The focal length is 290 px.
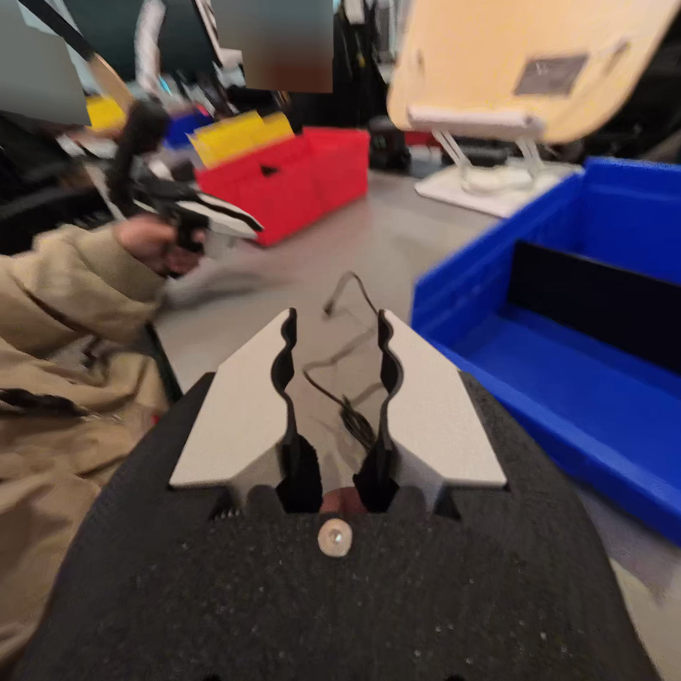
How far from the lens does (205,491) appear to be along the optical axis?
0.200 ft

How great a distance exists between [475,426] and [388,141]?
29.97 inches

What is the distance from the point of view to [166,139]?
4.594 feet

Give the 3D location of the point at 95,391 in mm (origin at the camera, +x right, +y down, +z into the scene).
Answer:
(-284, 59, 331)

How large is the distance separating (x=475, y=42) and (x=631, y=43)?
0.606 feet

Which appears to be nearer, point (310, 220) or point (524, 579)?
point (524, 579)

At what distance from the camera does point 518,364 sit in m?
0.271

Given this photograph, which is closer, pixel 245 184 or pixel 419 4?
pixel 419 4

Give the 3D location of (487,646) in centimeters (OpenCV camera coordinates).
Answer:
(2.0, 4.1, 3.9)

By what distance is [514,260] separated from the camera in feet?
0.950

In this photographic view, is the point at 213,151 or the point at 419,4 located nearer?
the point at 419,4

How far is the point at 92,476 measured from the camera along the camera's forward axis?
11.00 inches

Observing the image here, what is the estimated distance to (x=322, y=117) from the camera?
126.6 centimetres

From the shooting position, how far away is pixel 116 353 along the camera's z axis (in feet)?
1.363

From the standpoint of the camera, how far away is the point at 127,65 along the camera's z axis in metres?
2.694

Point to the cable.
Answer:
(358, 424)

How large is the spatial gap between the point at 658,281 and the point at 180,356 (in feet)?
1.529

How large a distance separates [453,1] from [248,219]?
427 millimetres
